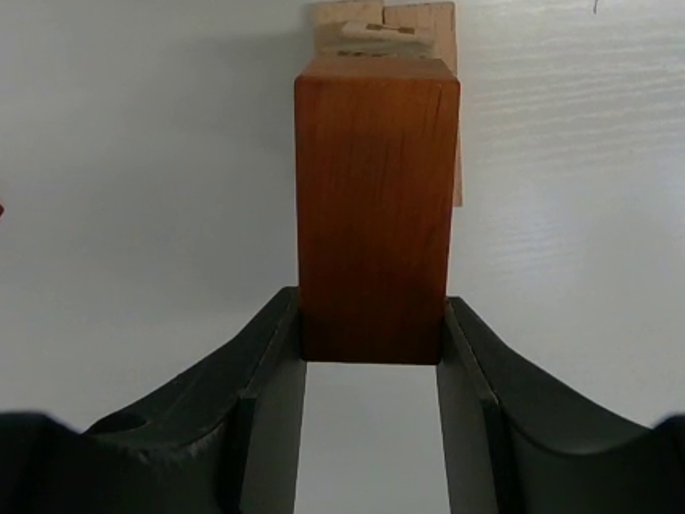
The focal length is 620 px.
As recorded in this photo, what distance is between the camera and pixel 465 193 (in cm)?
24.8

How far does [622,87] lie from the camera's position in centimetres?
22.2

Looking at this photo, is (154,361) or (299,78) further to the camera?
(154,361)

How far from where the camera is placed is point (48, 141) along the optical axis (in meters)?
0.258

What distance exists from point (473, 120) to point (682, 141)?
8.1cm

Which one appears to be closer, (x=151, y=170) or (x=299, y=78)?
(x=299, y=78)

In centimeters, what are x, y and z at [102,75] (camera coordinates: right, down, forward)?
(-9.4, -7.1, 24.3)

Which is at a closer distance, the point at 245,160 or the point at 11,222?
the point at 245,160

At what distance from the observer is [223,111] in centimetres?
24.4

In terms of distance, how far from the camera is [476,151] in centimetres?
24.0

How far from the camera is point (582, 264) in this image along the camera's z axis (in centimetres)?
25.5

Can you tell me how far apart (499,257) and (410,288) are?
145 millimetres

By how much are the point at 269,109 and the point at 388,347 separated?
0.461 ft

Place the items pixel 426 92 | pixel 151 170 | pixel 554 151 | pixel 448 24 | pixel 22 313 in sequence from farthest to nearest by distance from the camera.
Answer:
pixel 22 313
pixel 151 170
pixel 554 151
pixel 448 24
pixel 426 92

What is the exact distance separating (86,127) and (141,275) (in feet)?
0.224

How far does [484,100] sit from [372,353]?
136 millimetres

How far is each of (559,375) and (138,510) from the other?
0.257m

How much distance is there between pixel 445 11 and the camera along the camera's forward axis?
0.208 meters

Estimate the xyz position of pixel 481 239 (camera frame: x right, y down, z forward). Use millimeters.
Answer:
(58, -7, 255)

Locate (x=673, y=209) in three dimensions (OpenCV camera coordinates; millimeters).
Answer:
(133, -19, 240)

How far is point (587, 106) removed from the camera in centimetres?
22.7

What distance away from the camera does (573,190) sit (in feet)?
0.793

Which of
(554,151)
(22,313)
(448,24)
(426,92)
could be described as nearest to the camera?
(426,92)
